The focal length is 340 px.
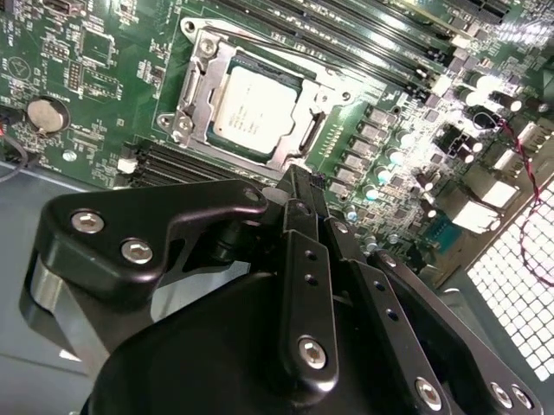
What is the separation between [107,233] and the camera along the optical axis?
0.233 ft

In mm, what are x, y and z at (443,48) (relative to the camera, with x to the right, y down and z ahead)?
(90, -84, 182)

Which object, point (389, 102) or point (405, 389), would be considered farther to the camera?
point (389, 102)

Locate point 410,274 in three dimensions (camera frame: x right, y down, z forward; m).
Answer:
(0.046, 0.024, 0.117)

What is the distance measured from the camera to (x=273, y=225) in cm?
11.3

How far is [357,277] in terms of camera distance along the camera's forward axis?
96mm

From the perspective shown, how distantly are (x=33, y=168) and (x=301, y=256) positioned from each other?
0.214m

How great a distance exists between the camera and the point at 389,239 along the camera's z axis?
0.822ft

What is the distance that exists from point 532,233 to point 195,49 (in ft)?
0.686

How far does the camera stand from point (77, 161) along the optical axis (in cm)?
22.2

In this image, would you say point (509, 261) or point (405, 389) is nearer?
point (405, 389)

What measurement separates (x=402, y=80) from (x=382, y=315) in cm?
15.3

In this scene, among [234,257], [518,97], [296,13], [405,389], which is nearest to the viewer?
[405,389]

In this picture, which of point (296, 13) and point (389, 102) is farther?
point (389, 102)

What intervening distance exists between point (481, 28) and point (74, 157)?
0.251 metres

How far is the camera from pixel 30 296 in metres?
0.075

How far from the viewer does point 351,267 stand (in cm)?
10.0

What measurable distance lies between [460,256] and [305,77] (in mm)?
155

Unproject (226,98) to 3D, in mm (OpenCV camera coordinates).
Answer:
(-28, -61, 193)

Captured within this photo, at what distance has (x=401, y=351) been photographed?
0.073 meters

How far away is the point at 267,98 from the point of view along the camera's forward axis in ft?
0.632

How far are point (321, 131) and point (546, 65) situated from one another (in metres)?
0.130

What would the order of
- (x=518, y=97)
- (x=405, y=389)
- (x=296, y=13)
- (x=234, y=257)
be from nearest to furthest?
(x=405, y=389) < (x=234, y=257) < (x=296, y=13) < (x=518, y=97)
